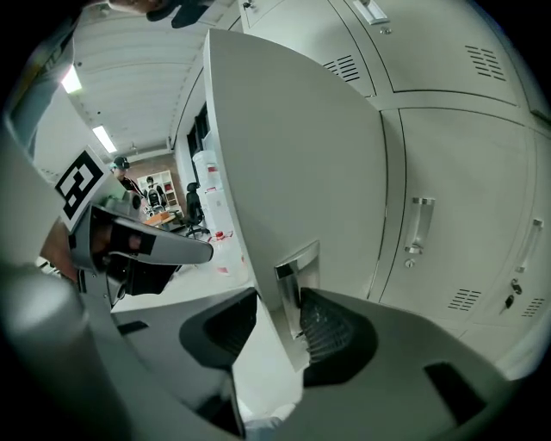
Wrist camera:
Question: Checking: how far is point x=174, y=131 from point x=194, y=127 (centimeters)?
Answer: 68.8 centimeters

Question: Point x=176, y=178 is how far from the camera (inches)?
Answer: 126.6 inches

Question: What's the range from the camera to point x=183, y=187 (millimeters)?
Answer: 3263 millimeters

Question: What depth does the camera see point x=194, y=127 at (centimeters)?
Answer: 231.6 centimeters

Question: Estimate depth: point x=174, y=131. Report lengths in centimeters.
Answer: 235.8 centimeters

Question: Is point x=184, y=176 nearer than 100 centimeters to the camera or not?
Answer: no

